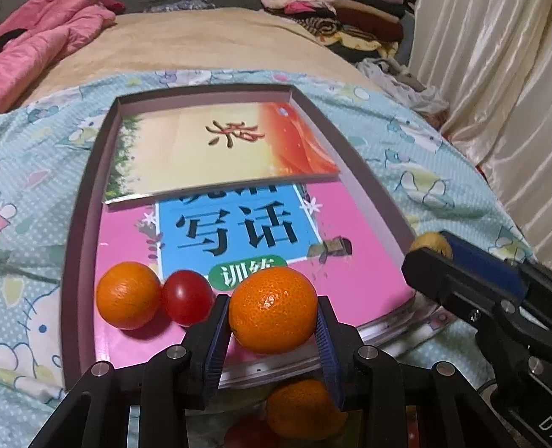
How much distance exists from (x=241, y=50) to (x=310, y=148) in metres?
0.441

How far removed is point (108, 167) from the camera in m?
0.193

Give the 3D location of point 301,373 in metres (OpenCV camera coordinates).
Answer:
(0.012, 0.069, 0.106)

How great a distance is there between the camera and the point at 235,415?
0.357 ft

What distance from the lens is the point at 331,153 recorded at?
0.818 feet

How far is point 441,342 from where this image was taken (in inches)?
6.08

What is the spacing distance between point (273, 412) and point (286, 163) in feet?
0.627

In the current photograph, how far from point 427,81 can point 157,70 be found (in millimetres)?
1671

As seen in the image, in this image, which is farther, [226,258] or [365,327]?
[226,258]

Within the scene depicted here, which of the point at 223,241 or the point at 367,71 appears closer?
the point at 223,241

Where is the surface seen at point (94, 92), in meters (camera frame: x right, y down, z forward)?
(-0.265, -0.198, 0.280)

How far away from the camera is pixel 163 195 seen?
18.8cm

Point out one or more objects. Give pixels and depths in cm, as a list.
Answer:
- orange mandarin [273, 310]: 9.7 cm
- shallow box [82, 217]: 14.6 cm
- cherry tomato [186, 297]: 12.4 cm

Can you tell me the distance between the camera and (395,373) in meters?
0.062

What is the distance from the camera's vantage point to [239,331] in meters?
0.099

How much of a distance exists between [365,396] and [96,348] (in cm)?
14.2

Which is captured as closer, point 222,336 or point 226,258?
point 222,336

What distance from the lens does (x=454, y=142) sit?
112.3 cm
